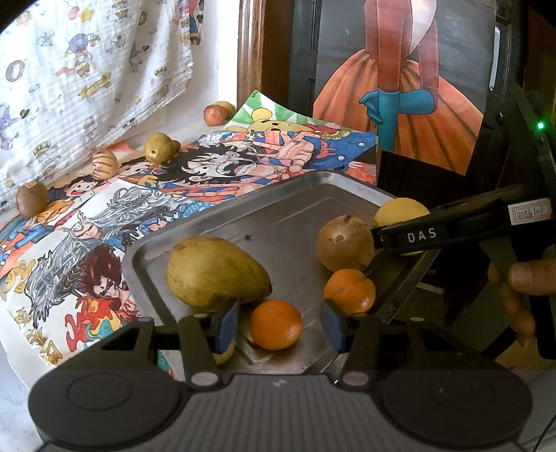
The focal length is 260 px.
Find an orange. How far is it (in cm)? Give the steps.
Location: (275, 324)
Endpoints: (250, 314), (300, 336)
Span in pixels = √((300 − 250)² + (336 − 314)²) = 55 px
Real span ≈ 3.5 cm
Depth = focal length × real span / span in pixels = 260 × 3.5 / 55 = 16.5 cm
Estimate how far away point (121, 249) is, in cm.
22.0
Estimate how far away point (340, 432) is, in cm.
4.1
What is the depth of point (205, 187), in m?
0.343
